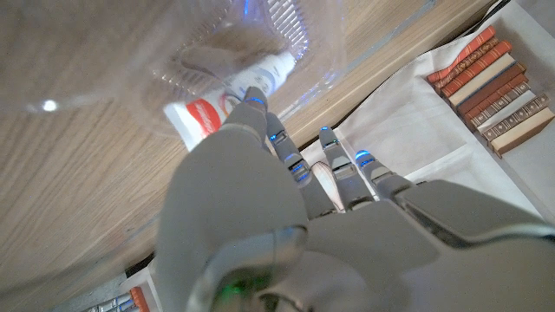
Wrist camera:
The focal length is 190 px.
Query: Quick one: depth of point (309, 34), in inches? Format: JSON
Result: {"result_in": 7.0}
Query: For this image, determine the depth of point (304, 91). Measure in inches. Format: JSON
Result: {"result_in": 10.5}
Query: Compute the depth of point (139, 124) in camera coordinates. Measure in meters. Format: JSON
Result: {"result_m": 0.168}
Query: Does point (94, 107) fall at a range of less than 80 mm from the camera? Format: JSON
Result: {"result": false}
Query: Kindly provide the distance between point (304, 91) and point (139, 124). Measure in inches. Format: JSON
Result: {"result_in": 7.7}
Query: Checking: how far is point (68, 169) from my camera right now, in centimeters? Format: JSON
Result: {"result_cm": 17.2}
